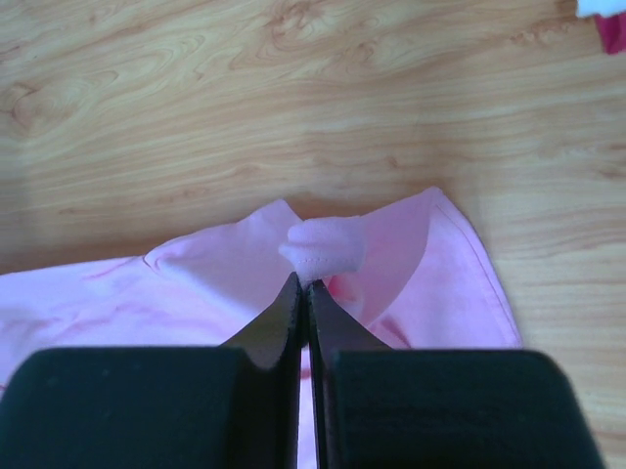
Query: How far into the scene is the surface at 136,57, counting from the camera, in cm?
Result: About 31.7 cm.
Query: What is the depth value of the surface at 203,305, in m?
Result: About 0.314 m.
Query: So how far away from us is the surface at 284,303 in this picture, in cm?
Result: About 10.8 cm.
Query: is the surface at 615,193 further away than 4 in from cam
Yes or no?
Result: Yes.
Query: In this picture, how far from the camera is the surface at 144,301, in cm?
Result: About 33.9 cm.
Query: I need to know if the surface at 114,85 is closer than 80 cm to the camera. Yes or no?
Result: Yes.
